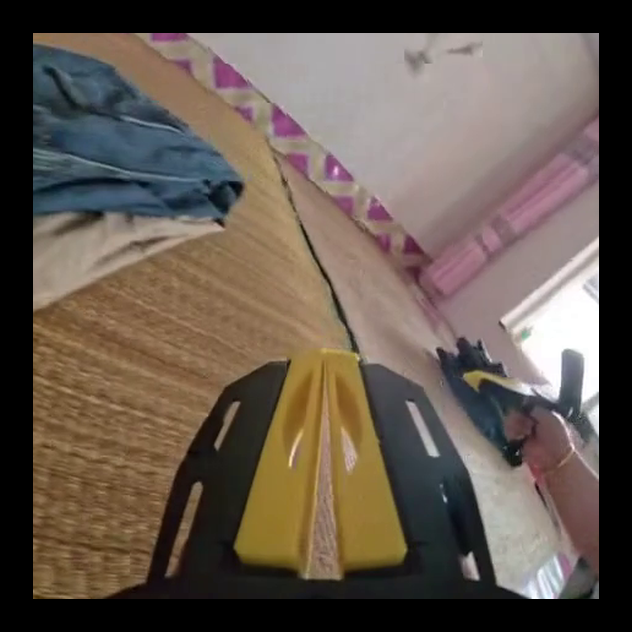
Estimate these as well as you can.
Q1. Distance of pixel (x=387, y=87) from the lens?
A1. 9.5 feet

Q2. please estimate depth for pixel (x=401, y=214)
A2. 12.7 feet

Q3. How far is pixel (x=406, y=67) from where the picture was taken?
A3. 9.1 feet

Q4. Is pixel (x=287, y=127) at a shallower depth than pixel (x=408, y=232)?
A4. Yep

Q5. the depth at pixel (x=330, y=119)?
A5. 10.0 feet

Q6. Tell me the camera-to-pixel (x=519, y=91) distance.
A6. 9.6 feet

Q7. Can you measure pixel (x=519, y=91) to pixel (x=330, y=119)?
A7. 7.0 feet

